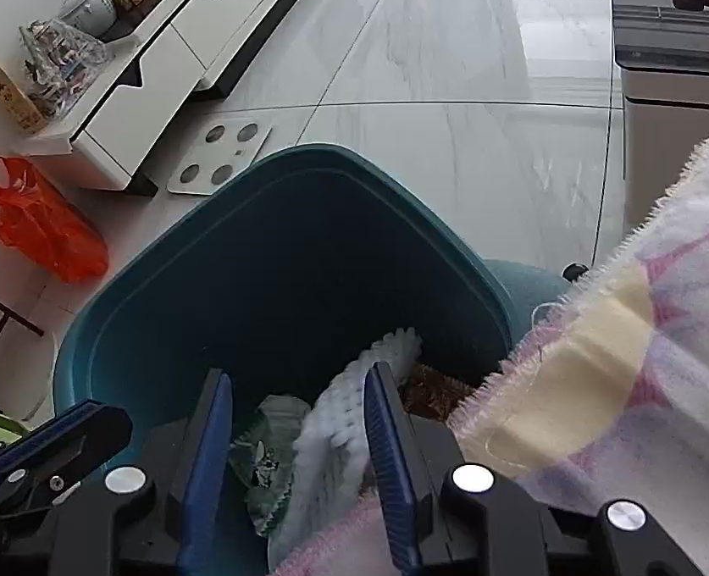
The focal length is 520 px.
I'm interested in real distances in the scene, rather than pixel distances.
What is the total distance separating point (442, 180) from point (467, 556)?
109.5 centimetres

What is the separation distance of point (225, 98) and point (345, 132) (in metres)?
0.537

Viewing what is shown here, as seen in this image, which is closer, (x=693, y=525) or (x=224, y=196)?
(x=693, y=525)

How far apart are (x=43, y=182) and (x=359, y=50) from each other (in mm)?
1015

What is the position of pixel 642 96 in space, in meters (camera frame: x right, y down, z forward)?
(0.381, -0.237, 0.569)

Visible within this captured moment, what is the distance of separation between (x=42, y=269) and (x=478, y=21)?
154.8cm

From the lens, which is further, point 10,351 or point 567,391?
point 10,351

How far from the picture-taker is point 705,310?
9.4cm

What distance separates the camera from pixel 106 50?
4.285ft

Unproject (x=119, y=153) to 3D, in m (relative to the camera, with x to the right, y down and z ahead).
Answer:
(-0.667, -0.380, 1.342)

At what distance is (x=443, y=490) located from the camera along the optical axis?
0.080 m

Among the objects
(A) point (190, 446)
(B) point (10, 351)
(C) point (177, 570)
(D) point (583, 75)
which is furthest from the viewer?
(B) point (10, 351)

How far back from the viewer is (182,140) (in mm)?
1579

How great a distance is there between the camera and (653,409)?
0.091 m

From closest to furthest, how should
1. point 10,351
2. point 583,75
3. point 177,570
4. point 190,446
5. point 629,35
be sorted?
point 177,570 → point 190,446 → point 629,35 → point 583,75 → point 10,351

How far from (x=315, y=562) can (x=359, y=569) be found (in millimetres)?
13

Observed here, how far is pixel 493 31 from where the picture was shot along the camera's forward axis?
4.226ft

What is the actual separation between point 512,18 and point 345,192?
1.328 meters

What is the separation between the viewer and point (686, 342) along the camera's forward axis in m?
0.094

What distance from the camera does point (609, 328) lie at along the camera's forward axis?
107mm

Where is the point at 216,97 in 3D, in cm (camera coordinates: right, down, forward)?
(-45.3, -63.4, 161.2)

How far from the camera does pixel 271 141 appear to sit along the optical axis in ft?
4.599

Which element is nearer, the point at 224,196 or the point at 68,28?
the point at 224,196
